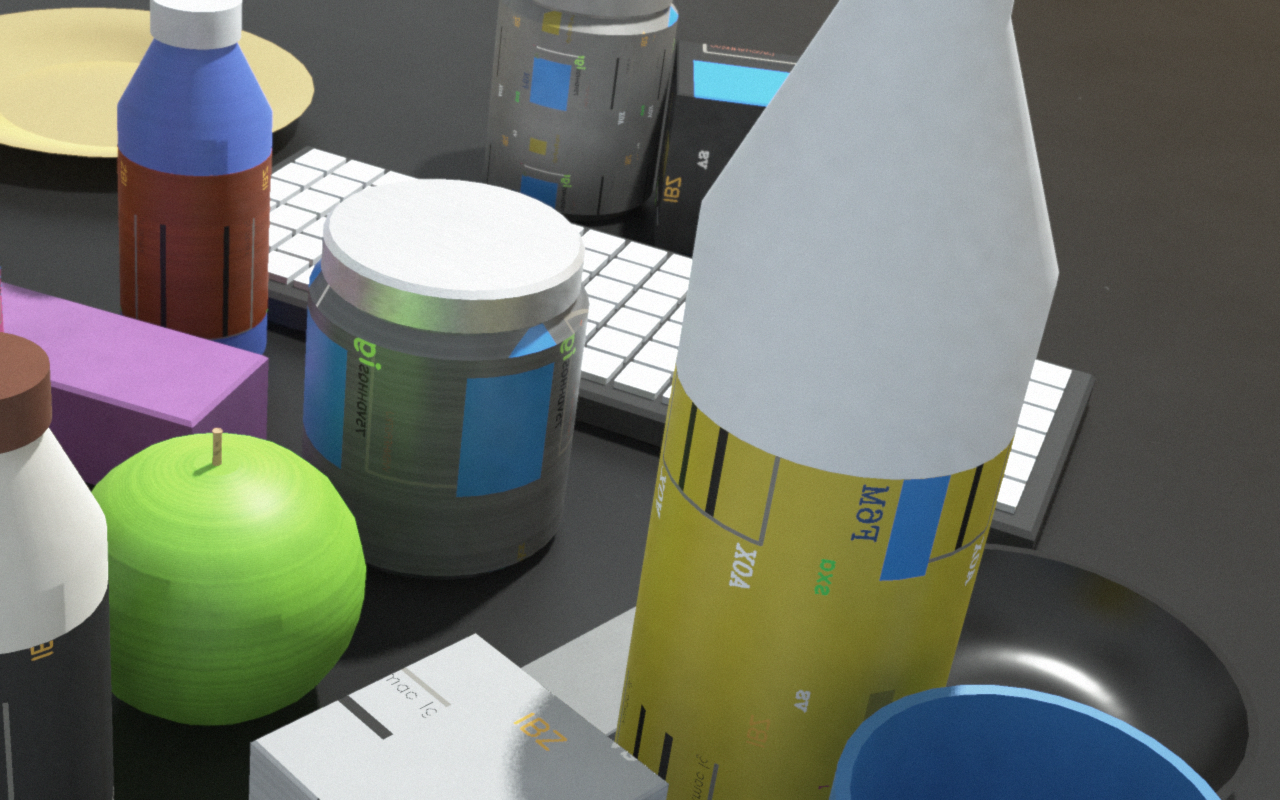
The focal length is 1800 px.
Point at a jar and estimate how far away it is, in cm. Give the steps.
Pixel: (445, 372)
Opposite edges: (420, 578), (460, 181)
Span in pixels = √((460 - 420)² + (578 - 181)²) = 399 px
Physical span ≈ 12.5 cm
Depth = focal length · physical span / span in pixels = 1800 · 12.5 / 399 = 56.4 cm
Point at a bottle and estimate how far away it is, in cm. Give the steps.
Pixel: (195, 179)
Opposite edges: (118, 177), (270, 177)
Span in pixels = 270 - 118 = 152 px
Physical span ≈ 5.1 cm
Depth = focal length · physical span / span in pixels = 1800 · 5.1 / 152 = 60.4 cm
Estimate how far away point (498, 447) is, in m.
0.539
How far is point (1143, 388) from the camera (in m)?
0.737
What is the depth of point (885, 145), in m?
0.343
